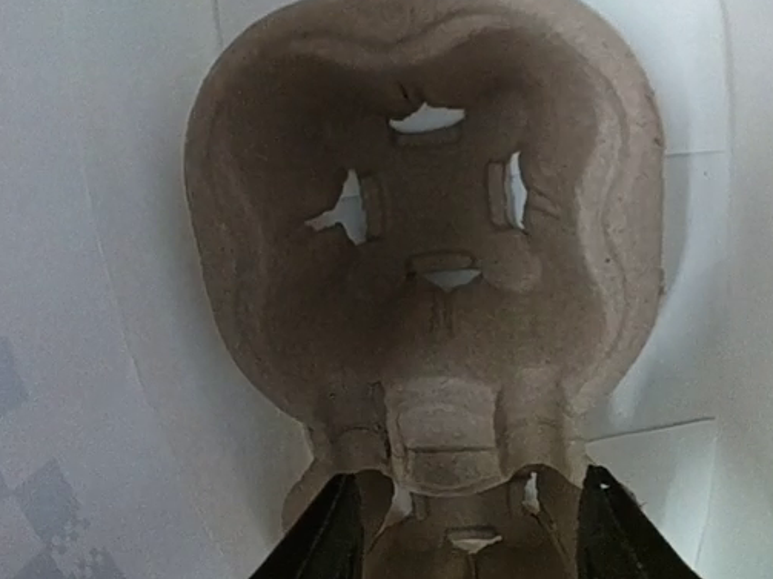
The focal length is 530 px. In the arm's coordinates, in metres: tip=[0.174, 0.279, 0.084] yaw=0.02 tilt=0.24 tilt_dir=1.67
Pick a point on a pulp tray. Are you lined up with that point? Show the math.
Pulp tray: at (431, 205)
Spot straight below the gripper: (470, 424)
Error right in the image ≈ -0.011 m
Error up in the image ≈ 0.045 m
Image right, in the arm's axes = (cos(yaw), sin(yaw)) = (cos(0.02), sin(0.02)) = (1.000, 0.020)
Image up, in the arm's axes = (-sin(yaw), cos(yaw)) = (-0.020, 1.000)
Move = error right × image right + error up × image up = -0.011 × (1.000, 0.020) + 0.045 × (-0.020, 1.000) = (-0.012, 0.045) m
New position = tip + move = (0.174, 0.279) + (-0.012, 0.045) = (0.162, 0.324) m
Length of the move = √((-0.012)² + 0.045²) = 0.047 m
Lined up (within 0.02 m)? 0.047 ≥ 0.02, so no
